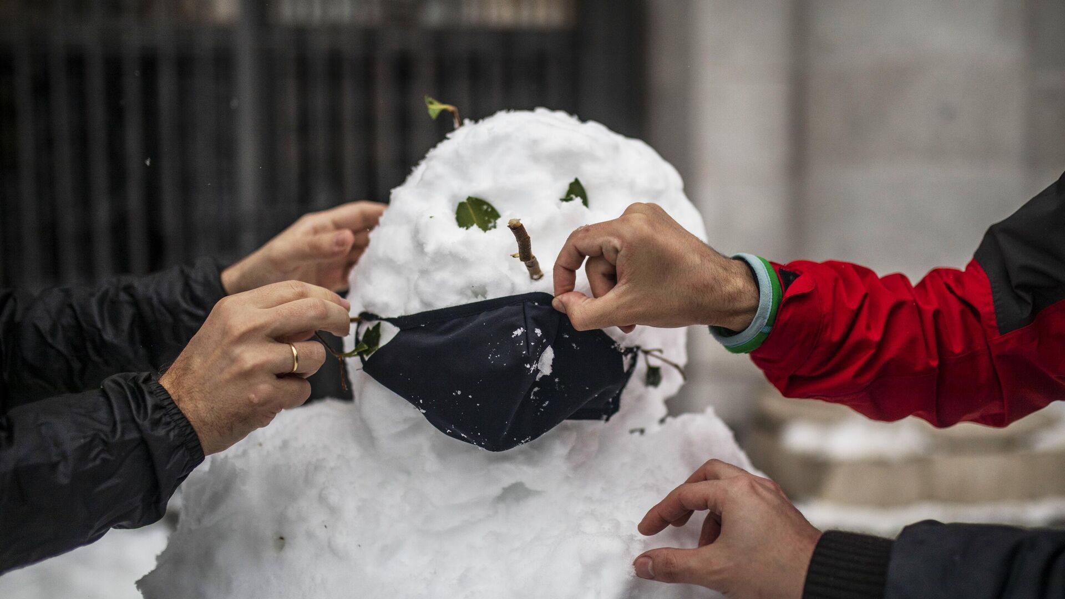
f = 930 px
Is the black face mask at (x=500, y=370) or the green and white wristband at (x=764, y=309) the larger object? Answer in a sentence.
I think the black face mask.
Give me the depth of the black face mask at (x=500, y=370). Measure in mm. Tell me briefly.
640 mm.
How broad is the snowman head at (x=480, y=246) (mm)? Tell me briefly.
About 246 mm across.
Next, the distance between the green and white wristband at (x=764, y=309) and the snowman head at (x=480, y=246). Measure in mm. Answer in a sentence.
It comes to 210 mm.
